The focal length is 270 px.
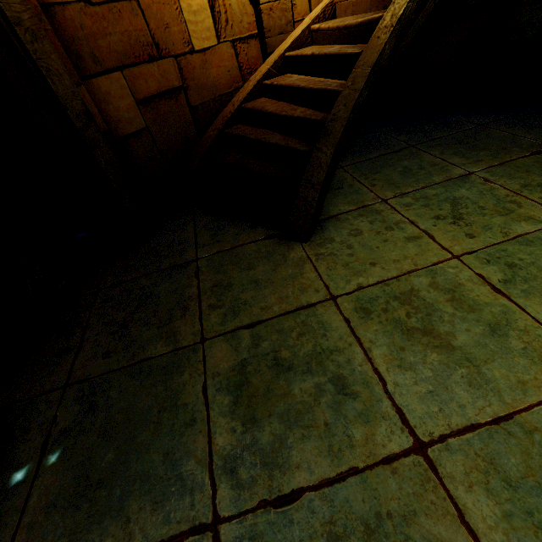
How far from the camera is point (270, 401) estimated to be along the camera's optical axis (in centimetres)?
174

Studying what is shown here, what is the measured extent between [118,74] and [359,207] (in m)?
3.34

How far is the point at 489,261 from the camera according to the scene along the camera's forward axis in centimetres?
221

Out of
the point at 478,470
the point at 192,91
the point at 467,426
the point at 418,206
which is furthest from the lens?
the point at 192,91

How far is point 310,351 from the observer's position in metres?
1.94

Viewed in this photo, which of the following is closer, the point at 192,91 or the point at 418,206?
the point at 418,206

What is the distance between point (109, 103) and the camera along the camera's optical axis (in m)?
3.32

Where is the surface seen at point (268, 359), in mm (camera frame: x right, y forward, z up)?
(-15, 1962, -641)

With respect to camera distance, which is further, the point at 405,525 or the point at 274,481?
the point at 274,481

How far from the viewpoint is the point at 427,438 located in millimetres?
1447

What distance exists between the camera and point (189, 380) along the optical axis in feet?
6.44

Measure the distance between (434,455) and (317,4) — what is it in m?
5.63

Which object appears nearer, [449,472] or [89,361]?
[449,472]

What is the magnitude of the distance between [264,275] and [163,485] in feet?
5.52

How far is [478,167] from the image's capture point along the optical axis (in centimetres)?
327

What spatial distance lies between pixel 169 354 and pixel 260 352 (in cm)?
75

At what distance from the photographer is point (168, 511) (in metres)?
1.43

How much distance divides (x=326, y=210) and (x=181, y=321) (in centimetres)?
204

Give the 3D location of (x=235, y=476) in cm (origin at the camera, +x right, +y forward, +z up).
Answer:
(-19, 149, -113)

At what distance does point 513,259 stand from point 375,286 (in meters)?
1.11

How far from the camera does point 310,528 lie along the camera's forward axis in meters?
1.28

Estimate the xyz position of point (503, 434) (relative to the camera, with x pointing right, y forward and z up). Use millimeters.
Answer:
(1197, 1396, -844)

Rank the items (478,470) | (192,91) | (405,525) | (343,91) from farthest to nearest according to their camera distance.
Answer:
1. (192,91)
2. (343,91)
3. (478,470)
4. (405,525)
